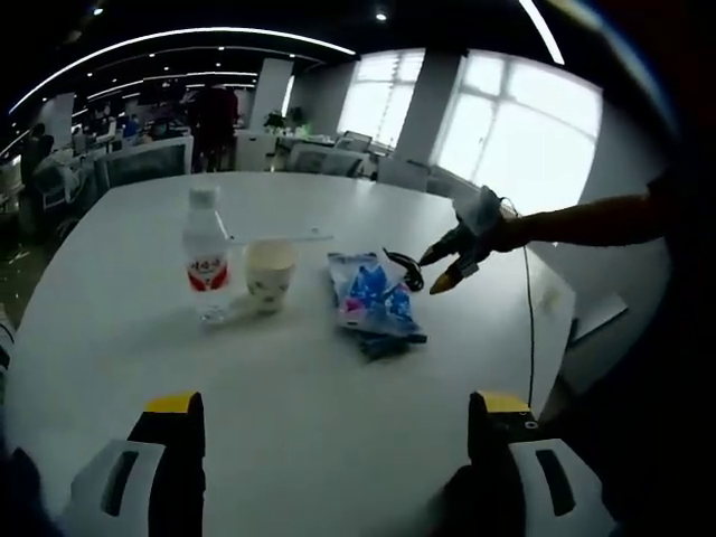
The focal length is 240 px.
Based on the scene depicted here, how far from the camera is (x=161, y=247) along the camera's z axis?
37.9 cm

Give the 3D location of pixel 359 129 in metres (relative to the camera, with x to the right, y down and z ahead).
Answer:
(0.198, -2.718, 3.548)

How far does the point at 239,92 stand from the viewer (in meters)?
2.938

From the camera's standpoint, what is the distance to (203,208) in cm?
20.0

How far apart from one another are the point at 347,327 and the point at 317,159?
1.001 m

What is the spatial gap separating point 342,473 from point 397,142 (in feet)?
11.822

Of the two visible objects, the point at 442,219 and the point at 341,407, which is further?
the point at 442,219

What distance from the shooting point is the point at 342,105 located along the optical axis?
3.553m

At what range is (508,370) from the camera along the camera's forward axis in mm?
326

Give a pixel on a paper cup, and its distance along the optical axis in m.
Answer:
(270, 274), 0.289 m

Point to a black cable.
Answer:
[403, 269]

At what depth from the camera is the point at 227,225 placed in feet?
1.575

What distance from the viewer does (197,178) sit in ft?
2.332

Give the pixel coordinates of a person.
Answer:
(213, 112)

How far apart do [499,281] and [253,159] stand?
10.479ft

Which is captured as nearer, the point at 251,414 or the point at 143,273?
the point at 251,414

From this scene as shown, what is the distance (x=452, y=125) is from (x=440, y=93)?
0.498 meters

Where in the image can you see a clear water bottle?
[205, 263]

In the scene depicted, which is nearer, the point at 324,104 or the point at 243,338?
the point at 243,338

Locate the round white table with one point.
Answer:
[134,336]

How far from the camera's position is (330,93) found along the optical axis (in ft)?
11.920

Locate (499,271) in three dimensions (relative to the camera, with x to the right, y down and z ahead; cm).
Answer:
(44.7, -3.7, 60.1)
